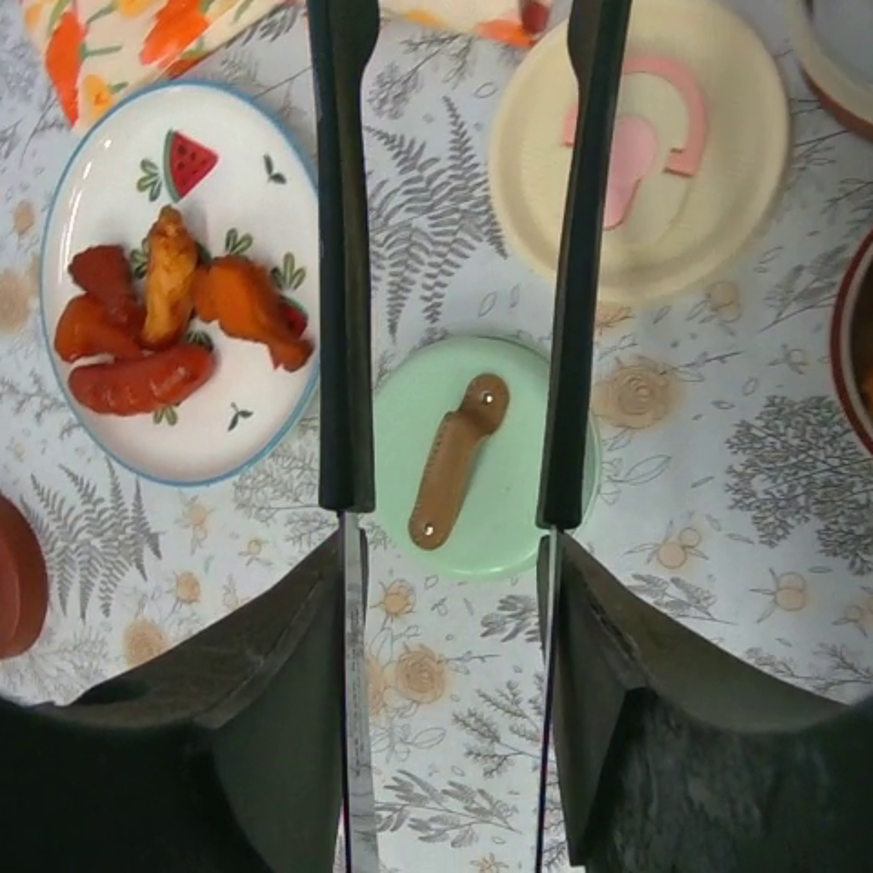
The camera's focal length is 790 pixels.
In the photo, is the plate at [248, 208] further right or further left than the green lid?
left
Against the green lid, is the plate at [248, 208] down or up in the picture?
up
